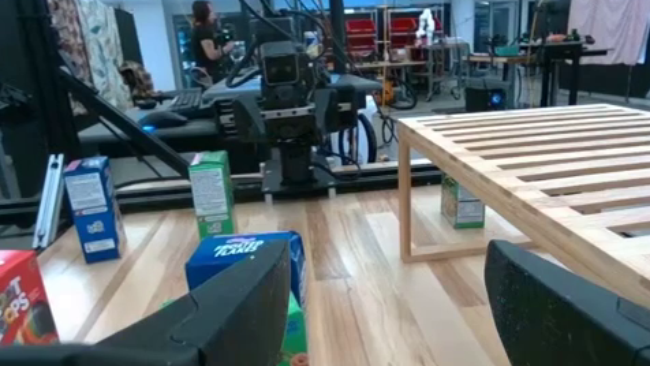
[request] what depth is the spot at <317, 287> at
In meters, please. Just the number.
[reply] 0.483
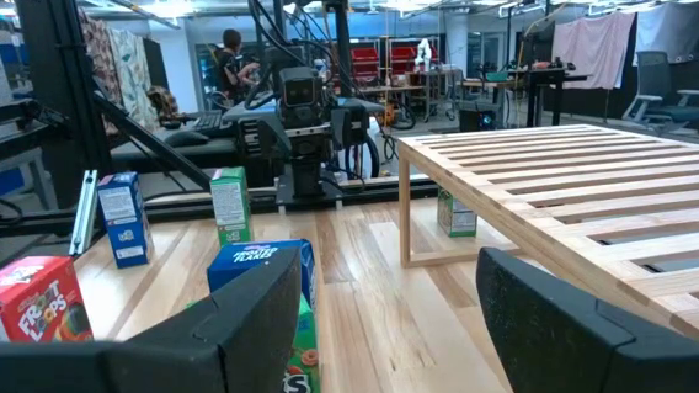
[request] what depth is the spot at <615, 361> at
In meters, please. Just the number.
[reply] 0.057
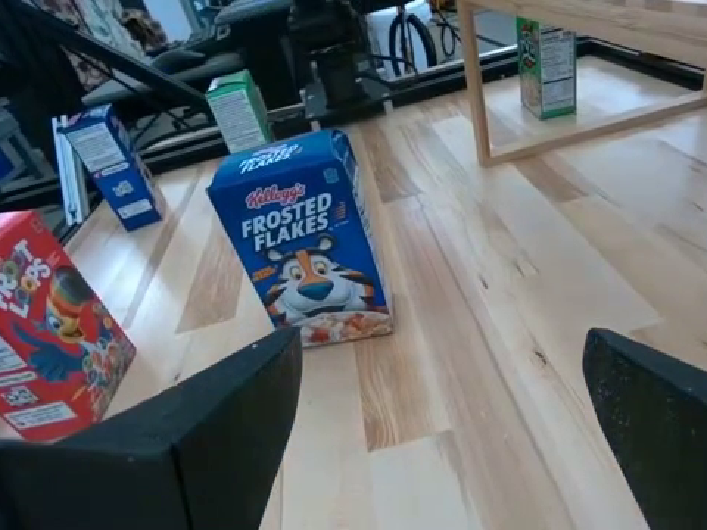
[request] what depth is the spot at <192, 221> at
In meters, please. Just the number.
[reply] 0.547
